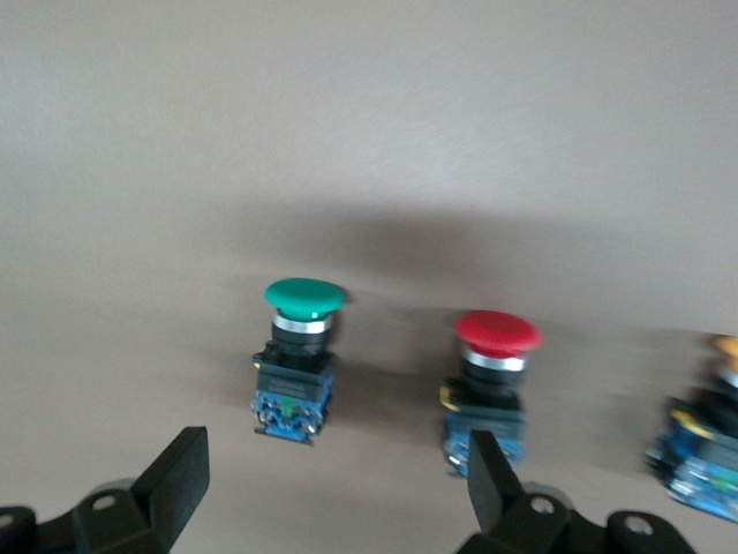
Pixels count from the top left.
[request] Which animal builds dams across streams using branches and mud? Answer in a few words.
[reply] The beaver
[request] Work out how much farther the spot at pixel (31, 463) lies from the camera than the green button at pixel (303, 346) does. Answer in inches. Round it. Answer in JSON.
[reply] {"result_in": 3}
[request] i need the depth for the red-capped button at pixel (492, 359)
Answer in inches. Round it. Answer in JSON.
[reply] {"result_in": 8}
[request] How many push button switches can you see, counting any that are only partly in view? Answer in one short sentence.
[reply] There are three push button switches in view.
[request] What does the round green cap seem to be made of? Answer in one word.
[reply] Plastic
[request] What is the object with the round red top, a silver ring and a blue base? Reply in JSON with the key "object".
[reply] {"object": "push button switch"}
